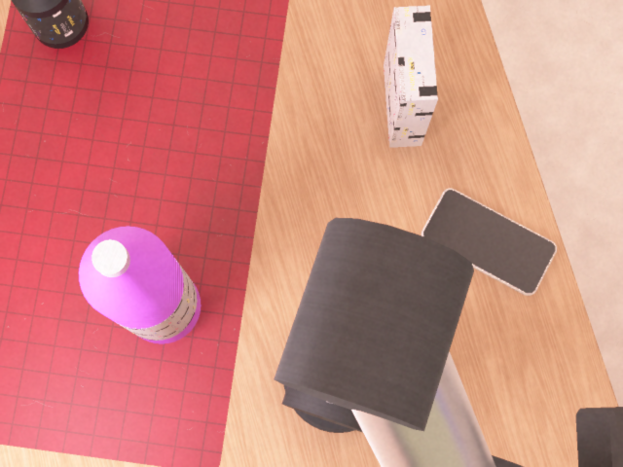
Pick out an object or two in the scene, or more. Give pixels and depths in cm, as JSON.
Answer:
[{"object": "bottle", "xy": [139, 285], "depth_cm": 90.8}]

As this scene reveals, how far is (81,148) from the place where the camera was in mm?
1211

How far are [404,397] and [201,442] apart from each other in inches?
24.18

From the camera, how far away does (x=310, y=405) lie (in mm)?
1017

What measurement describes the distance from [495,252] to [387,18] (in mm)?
317

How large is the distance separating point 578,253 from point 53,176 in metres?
1.06

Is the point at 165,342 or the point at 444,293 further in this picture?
the point at 165,342

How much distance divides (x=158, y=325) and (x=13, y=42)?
1.466 feet

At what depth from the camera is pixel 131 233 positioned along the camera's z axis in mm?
932

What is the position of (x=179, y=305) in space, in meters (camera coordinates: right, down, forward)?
(-0.133, 0.072, 1.022)

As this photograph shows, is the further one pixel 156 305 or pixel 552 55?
pixel 552 55

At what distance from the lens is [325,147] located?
1211 millimetres

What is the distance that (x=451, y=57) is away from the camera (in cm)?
123.3

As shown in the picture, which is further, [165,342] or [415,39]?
[165,342]

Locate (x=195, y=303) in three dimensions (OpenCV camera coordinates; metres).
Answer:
(-0.128, 0.077, 1.118)

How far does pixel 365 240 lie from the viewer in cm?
58.5

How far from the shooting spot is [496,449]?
113.8 cm

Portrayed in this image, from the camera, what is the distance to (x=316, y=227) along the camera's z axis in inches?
46.88
